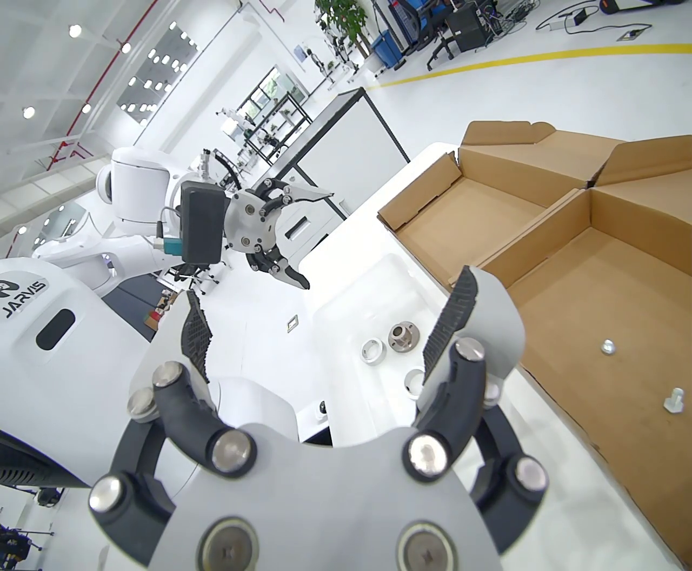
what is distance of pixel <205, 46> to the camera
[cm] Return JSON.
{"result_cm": 464.8}
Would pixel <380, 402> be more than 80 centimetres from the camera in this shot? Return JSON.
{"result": false}
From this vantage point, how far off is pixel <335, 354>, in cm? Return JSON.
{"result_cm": 53.8}
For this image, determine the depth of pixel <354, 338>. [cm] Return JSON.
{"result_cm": 52.7}
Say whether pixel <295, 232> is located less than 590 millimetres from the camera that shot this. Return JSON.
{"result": false}
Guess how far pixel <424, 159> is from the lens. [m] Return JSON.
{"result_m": 0.762}
